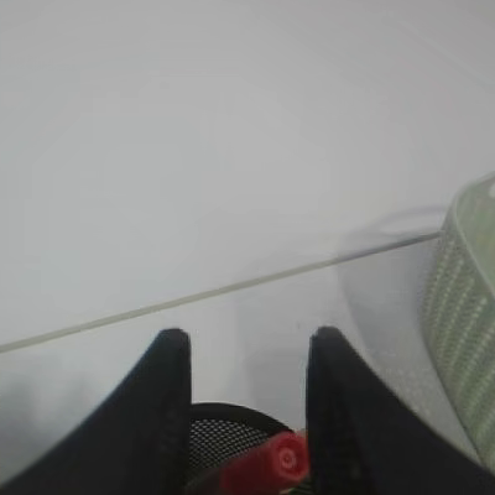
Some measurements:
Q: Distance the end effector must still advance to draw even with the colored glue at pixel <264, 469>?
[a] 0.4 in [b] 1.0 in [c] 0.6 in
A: b
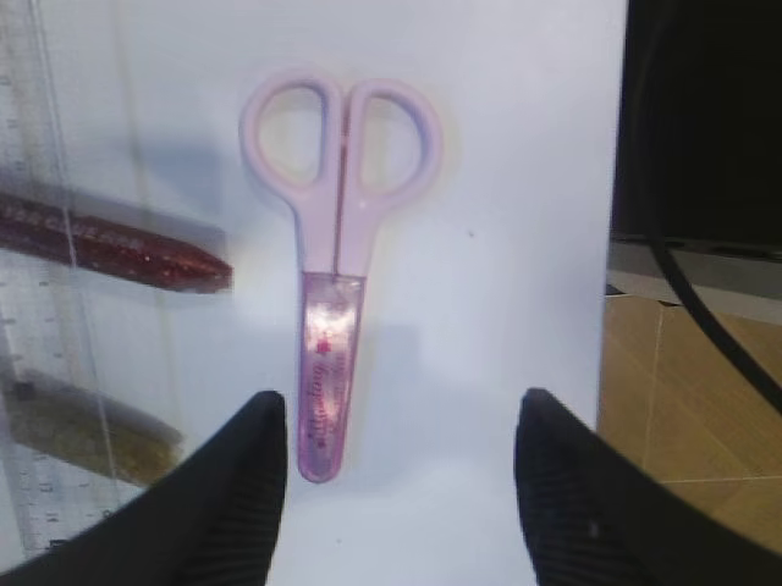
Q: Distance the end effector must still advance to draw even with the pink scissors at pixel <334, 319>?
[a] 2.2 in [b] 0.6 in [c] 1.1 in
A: a
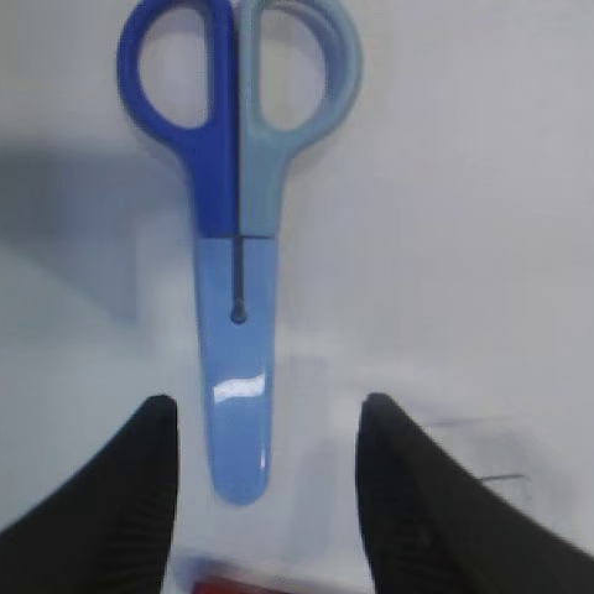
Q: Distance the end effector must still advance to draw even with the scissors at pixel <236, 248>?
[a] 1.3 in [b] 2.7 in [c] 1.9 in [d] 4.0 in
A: a
